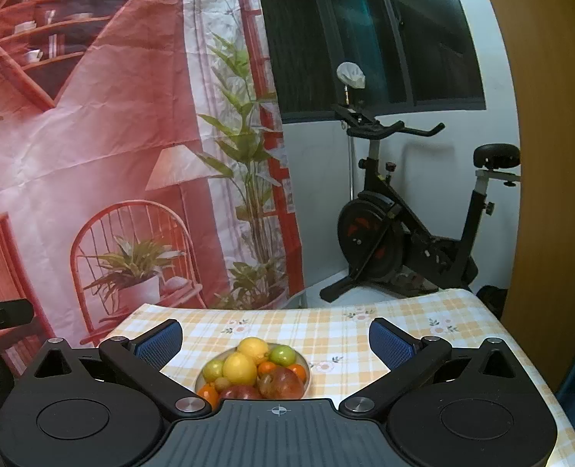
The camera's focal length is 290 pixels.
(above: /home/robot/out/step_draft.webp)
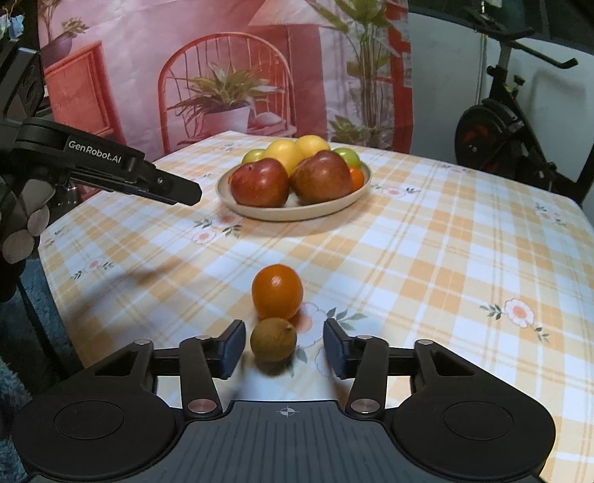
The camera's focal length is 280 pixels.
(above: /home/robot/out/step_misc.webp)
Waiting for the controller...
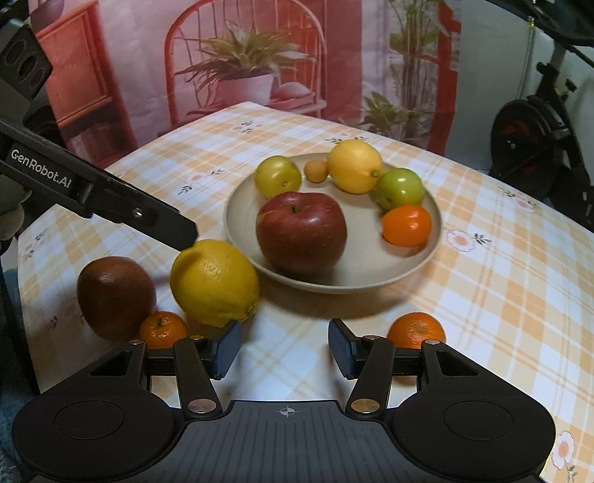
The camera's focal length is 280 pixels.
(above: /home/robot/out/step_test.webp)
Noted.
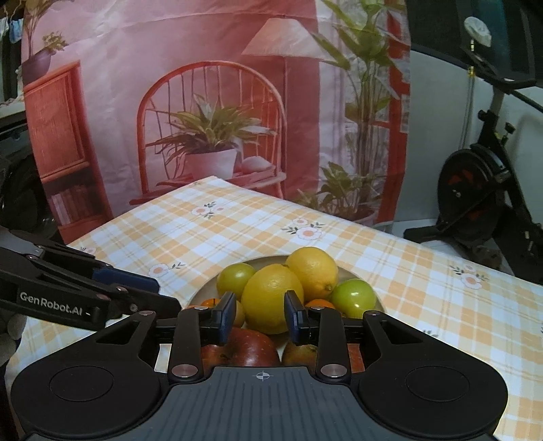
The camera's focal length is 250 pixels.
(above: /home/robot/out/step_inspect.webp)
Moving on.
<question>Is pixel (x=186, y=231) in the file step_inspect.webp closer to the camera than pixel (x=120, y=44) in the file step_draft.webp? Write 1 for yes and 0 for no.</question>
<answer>1</answer>
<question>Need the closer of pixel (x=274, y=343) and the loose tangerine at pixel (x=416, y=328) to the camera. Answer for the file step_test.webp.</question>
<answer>the loose tangerine at pixel (x=416, y=328)</answer>
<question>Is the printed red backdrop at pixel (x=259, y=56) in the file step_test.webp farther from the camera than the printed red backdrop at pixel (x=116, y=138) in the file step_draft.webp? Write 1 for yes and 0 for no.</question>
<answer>0</answer>
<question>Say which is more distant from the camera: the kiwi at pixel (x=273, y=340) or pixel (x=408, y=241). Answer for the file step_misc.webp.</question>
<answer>pixel (x=408, y=241)</answer>
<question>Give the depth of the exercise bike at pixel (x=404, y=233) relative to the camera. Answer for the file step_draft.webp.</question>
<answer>about 135.2 centimetres</answer>
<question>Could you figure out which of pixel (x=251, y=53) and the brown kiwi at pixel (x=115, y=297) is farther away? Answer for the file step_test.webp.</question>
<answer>pixel (x=251, y=53)</answer>
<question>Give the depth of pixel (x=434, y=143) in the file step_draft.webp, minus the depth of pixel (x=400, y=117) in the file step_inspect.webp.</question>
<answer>58.4 centimetres</answer>
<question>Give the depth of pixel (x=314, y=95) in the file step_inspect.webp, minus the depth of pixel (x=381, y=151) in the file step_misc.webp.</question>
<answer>17.0 centimetres</answer>
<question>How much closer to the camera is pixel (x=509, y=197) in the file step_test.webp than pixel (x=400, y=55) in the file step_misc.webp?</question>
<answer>47.1 centimetres</answer>
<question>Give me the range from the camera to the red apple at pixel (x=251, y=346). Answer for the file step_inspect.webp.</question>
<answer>about 16.1 centimetres</answer>
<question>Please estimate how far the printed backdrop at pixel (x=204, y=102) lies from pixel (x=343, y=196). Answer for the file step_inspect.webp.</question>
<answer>about 54.6 centimetres</answer>
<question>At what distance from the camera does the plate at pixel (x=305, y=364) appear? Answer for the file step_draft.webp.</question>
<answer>about 43.7 centimetres</answer>
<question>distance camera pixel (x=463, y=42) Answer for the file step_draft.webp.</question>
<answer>about 102.0 centimetres</answer>
